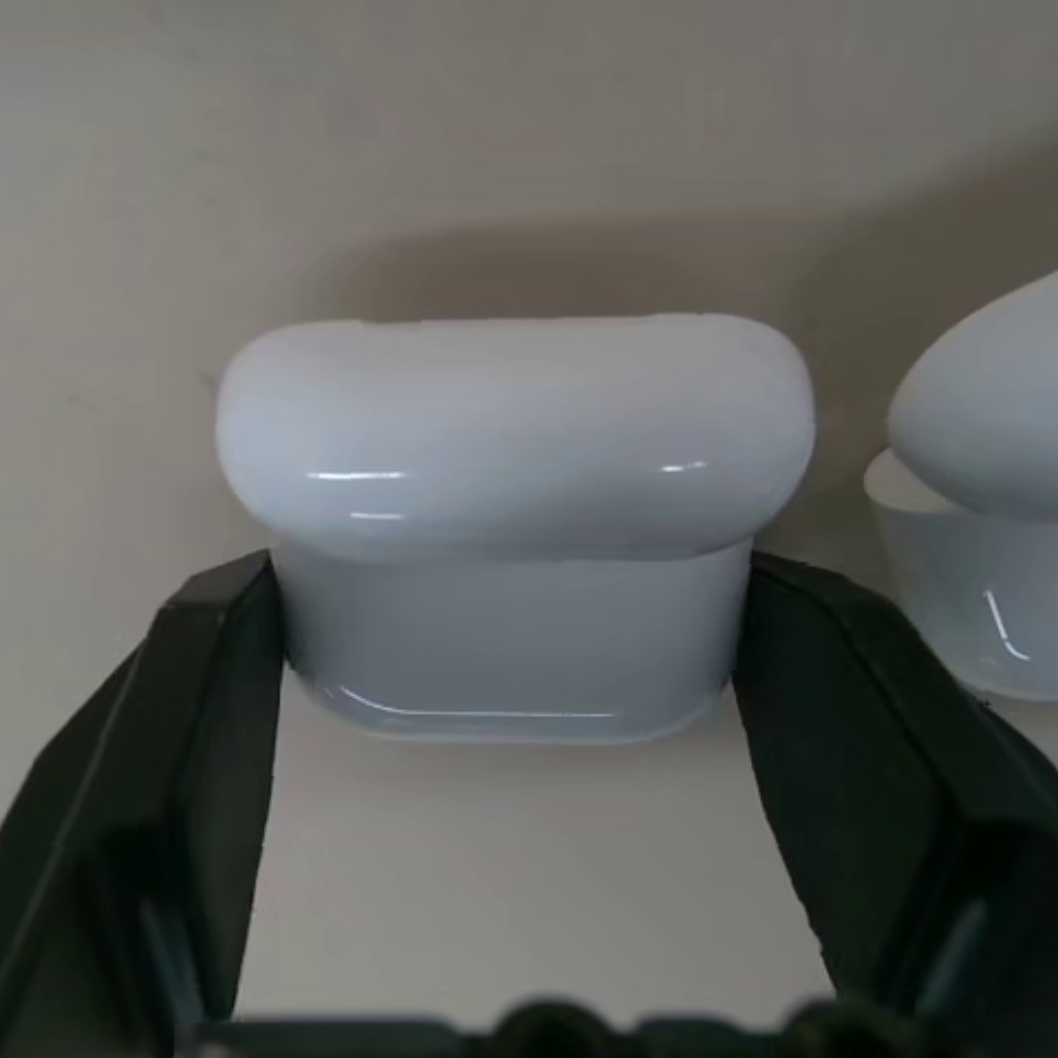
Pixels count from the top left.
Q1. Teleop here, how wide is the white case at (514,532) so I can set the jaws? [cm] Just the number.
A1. 4.3

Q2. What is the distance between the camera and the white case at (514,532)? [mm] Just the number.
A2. 73

